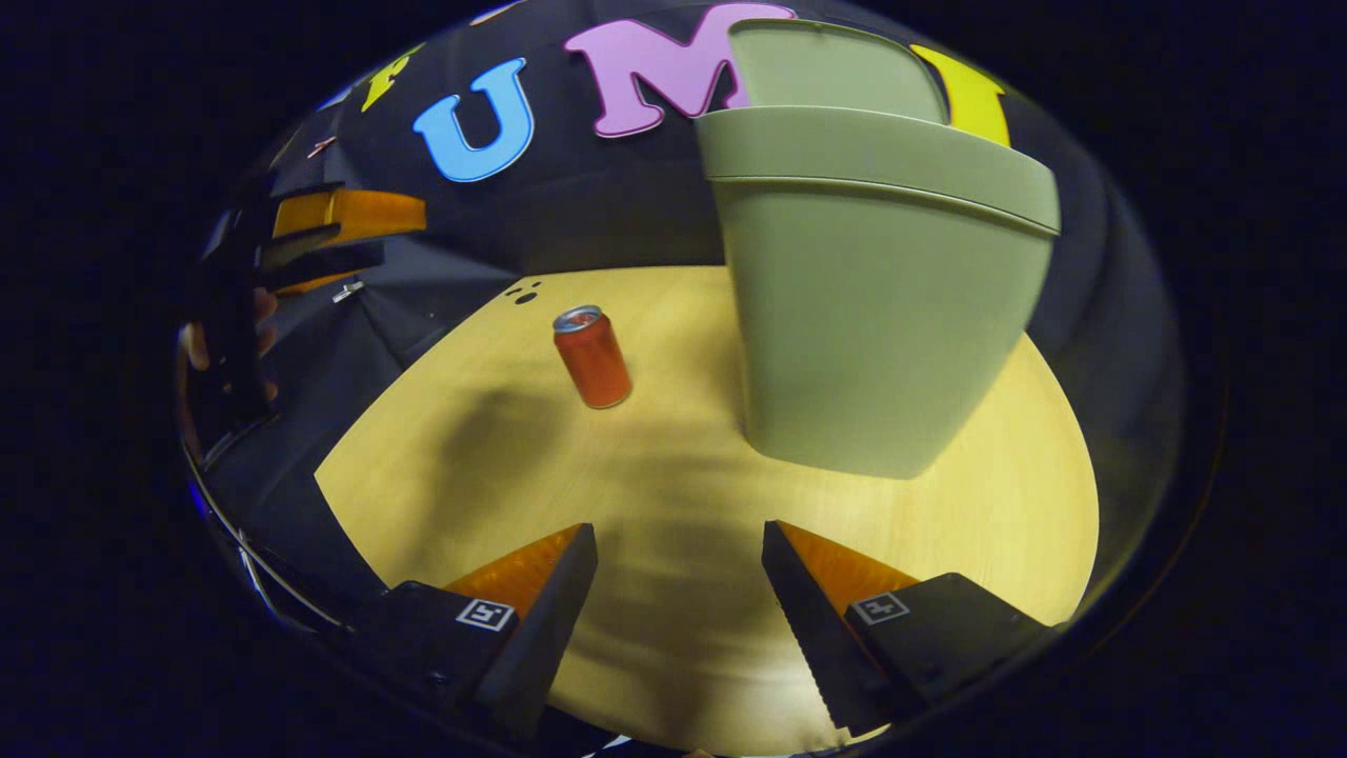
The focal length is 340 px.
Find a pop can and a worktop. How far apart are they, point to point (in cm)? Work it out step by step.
Pop can: pixel (594, 356), depth: about 33.6 cm
Worktop: pixel (674, 505), depth: about 26.7 cm
Difference in the image plane: about 16.8 cm
Depth difference = 33.6 - 26.7 = 6.9 cm
Total distance = sqrt(difference in the image plane^2 + depth difference^2) = sqrt(16.8^2 + 6.9^2) = 18.2 cm
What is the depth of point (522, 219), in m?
0.598
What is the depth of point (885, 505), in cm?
21.7
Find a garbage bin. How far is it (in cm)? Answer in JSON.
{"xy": [873, 316], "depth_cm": 15.4}
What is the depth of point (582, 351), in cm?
33.0
